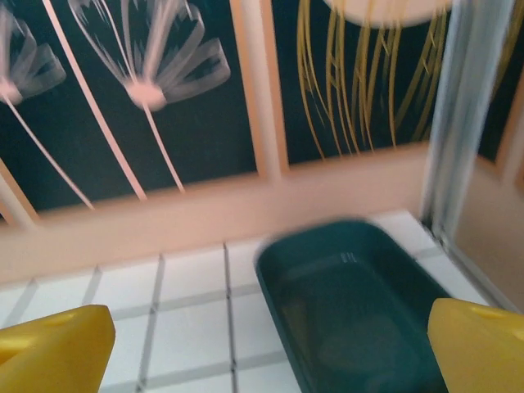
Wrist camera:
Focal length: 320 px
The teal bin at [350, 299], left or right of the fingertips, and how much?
10.5 centimetres to the right

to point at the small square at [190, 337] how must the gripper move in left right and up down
8.7 centimetres to the left, 24.3 centimetres down

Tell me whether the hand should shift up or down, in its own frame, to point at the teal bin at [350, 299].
down

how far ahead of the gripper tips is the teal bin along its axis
~23.0 centimetres

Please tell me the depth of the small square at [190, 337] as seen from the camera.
~38.1 centimetres

